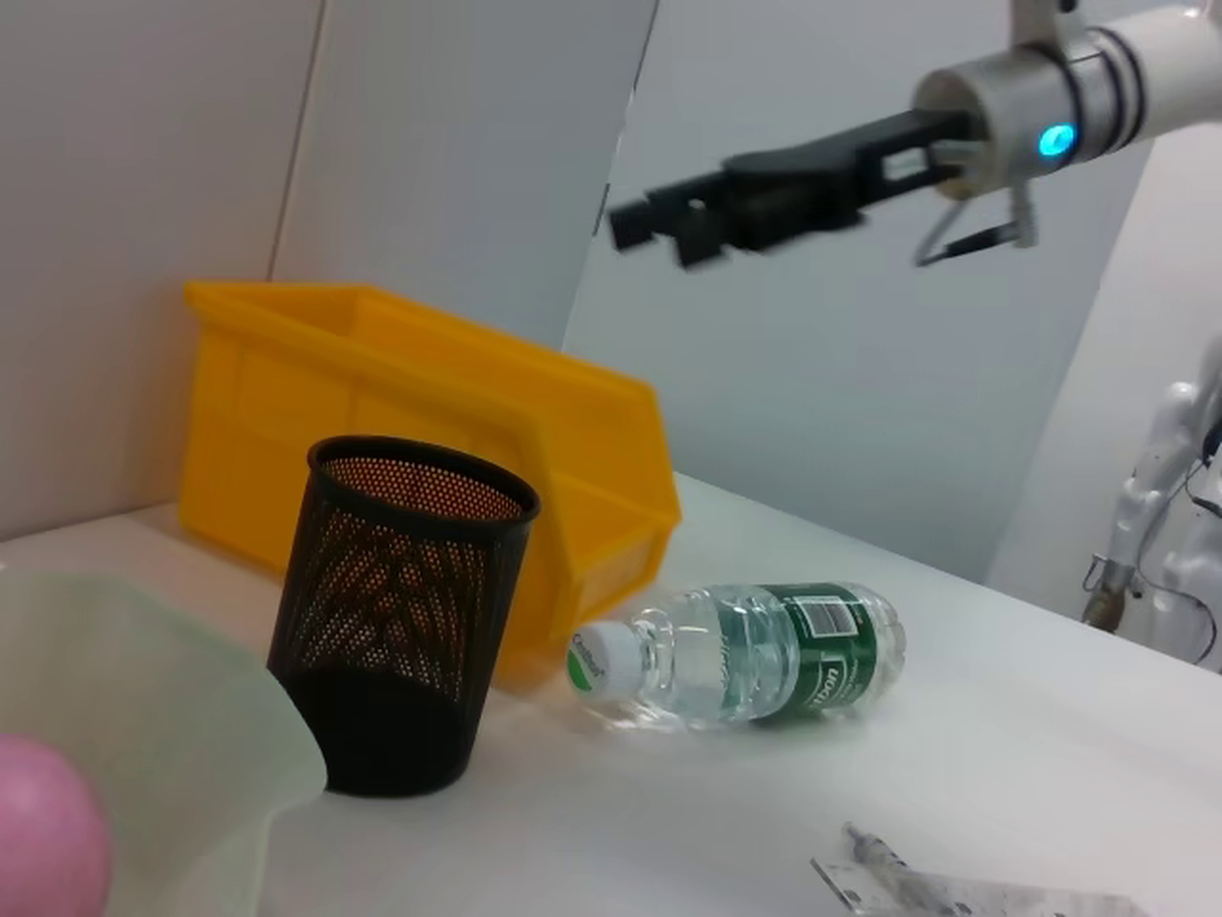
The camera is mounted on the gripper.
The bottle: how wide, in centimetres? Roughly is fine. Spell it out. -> six centimetres
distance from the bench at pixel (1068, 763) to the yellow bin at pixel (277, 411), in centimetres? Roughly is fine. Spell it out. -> forty-two centimetres
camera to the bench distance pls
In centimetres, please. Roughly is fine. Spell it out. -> fifty-nine centimetres
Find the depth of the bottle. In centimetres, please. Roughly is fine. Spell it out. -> fifty centimetres
